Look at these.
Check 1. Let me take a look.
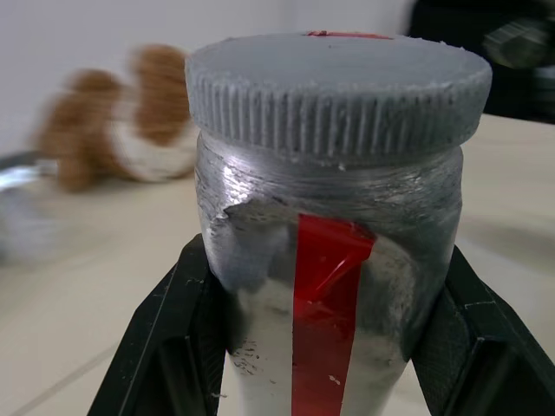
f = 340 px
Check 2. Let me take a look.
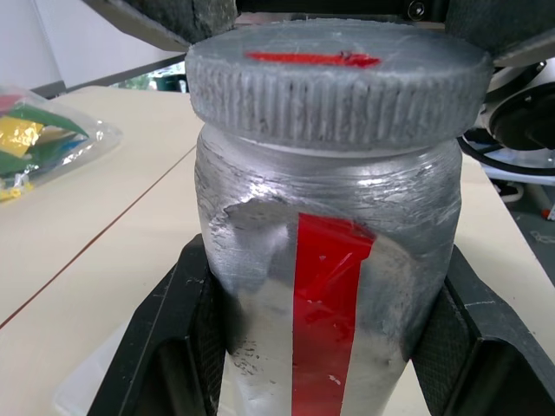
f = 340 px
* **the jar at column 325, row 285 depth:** 5.8 cm.
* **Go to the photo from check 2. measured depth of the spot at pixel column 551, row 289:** 25.2 cm.
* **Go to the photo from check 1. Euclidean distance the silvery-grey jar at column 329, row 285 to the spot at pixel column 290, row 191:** 1.7 cm.
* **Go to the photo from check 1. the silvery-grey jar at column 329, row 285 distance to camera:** 5.7 cm.
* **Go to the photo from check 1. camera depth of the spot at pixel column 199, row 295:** 6.4 cm.
